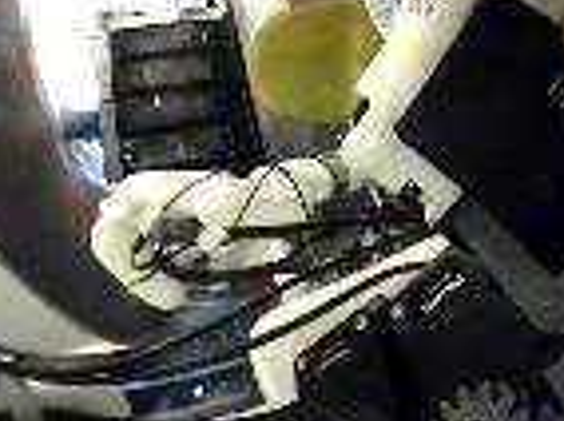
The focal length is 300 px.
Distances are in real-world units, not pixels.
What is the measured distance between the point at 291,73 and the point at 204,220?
74.6cm

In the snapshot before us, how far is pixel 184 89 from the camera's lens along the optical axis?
3390 millimetres

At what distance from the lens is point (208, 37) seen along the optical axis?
3.322 meters

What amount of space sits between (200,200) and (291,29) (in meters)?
0.751

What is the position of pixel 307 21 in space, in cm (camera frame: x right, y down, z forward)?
(9.1, -64.5, 91.4)

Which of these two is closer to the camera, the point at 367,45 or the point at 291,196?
the point at 291,196

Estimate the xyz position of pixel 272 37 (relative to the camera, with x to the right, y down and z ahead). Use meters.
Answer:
(-0.038, -0.589, 0.935)

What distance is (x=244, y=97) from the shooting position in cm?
349.0

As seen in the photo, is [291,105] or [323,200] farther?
[291,105]

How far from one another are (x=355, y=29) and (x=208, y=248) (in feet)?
3.145

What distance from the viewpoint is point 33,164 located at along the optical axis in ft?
7.448

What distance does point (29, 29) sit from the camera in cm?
200.6

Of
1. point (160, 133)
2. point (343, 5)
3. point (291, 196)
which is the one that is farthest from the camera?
point (160, 133)

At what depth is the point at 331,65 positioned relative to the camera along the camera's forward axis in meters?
1.030

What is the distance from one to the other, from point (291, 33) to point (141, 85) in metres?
3.013

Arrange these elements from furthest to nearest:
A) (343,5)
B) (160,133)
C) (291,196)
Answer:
(160,133), (343,5), (291,196)

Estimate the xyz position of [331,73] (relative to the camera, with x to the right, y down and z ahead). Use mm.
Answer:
(189, -502, 1048)

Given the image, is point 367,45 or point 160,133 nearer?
point 367,45

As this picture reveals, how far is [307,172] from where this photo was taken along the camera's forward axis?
0.630m

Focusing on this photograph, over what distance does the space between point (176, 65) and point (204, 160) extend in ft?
4.087

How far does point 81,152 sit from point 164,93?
1340 millimetres

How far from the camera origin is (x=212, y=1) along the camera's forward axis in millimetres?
3403

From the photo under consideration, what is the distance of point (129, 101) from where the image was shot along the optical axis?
3.212 meters
